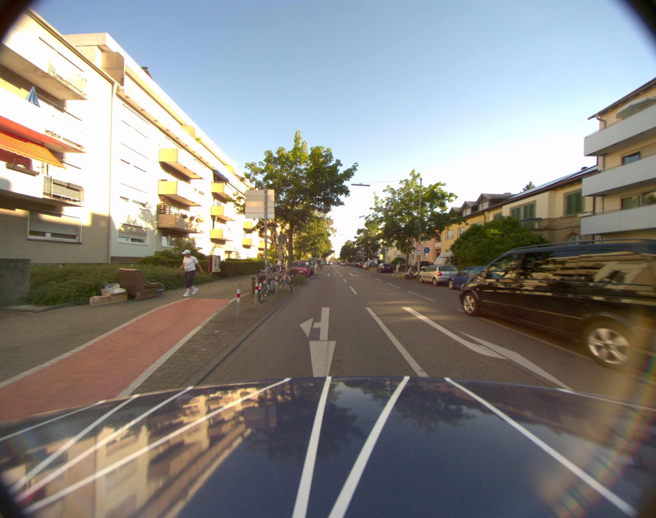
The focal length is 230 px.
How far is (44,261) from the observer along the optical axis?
1143 cm

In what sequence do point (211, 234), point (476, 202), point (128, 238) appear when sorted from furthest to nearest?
point (476, 202)
point (211, 234)
point (128, 238)

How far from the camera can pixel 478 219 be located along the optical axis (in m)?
29.2

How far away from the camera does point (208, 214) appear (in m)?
26.5

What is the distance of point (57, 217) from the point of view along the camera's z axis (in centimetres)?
1202

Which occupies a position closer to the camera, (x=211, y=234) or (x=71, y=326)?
(x=71, y=326)

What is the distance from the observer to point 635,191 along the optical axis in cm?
1426

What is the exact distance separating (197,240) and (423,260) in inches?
1549

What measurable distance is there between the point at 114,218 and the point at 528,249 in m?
28.3

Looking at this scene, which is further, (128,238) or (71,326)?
(128,238)

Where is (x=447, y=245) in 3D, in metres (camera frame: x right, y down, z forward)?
(18.90, -2.50, 36.71)

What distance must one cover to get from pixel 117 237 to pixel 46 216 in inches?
149

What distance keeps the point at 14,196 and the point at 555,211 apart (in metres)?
33.1

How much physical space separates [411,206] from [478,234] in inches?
250

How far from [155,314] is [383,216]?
21.0m

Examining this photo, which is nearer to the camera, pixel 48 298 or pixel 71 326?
pixel 71 326

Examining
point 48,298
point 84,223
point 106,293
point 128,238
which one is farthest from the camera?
point 128,238

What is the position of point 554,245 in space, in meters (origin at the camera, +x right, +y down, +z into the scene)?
(15.79, -1.11, 16.18)

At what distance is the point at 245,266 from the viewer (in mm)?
18142

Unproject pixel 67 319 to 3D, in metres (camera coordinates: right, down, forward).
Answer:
(-6.29, 1.38, 5.54)

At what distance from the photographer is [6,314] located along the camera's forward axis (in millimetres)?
5457

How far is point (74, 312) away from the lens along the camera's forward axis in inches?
237

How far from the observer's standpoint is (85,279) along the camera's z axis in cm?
708
